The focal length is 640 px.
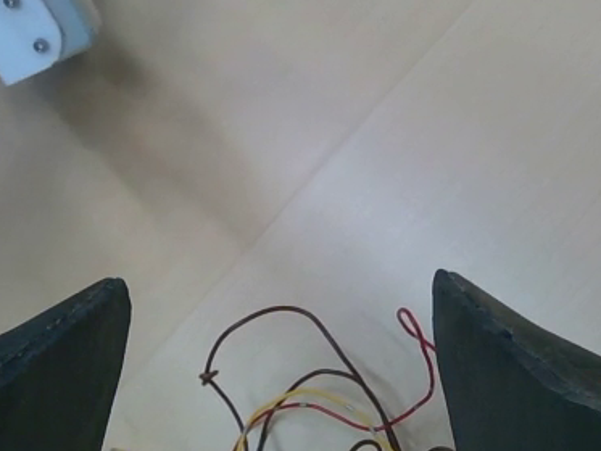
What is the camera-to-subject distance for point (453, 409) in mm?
132

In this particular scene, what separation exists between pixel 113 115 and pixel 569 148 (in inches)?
9.47

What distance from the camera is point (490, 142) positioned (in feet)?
0.88

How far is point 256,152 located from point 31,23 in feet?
0.38

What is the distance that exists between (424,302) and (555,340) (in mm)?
158

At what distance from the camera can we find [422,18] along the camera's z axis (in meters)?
0.30

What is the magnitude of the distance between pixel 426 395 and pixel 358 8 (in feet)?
0.62

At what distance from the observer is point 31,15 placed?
0.25 m

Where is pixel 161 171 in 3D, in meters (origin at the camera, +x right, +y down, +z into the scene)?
(-0.072, -0.028, 0.332)

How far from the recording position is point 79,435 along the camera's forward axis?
11.6cm

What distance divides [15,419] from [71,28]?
207 mm

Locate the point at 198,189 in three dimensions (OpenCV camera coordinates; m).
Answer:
(-0.051, -0.018, 0.319)

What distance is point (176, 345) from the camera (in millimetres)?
295

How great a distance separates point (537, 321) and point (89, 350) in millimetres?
175

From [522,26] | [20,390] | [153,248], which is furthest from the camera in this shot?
[153,248]

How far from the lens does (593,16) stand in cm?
26.8

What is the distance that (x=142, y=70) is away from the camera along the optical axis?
1.188ft

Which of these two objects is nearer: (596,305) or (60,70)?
(596,305)

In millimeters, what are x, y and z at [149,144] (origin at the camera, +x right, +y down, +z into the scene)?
(-81, -44, 342)

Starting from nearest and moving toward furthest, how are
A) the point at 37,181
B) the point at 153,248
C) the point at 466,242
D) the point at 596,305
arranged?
the point at 596,305 → the point at 466,242 → the point at 153,248 → the point at 37,181

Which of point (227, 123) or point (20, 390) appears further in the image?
point (227, 123)

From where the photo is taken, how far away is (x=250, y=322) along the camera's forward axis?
11.19 inches
